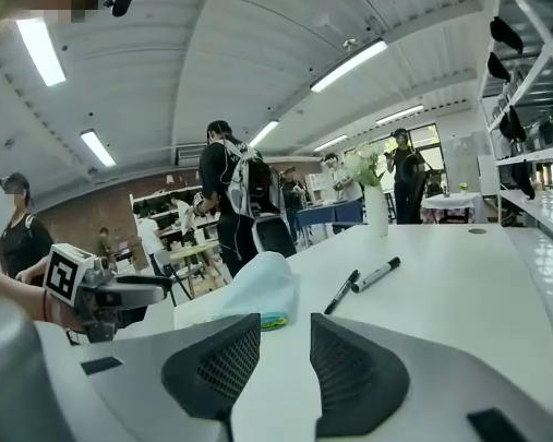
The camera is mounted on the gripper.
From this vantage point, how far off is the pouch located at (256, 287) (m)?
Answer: 0.30
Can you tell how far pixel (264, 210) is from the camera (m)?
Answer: 1.12
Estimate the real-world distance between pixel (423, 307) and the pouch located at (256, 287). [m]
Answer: 0.28
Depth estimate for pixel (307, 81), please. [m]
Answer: 2.29
